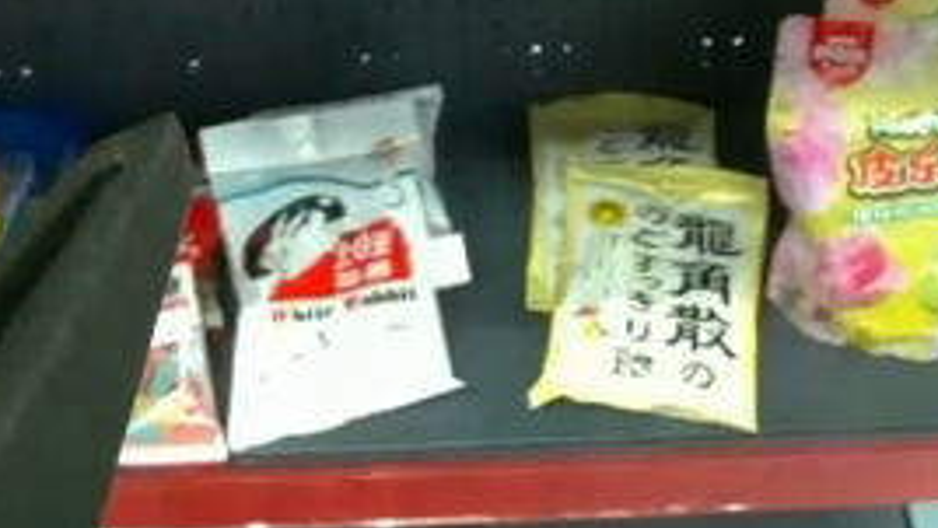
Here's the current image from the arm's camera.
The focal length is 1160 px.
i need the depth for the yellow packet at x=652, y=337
Close to 700 millimeters.
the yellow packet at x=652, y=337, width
Around 121 millimeters across.
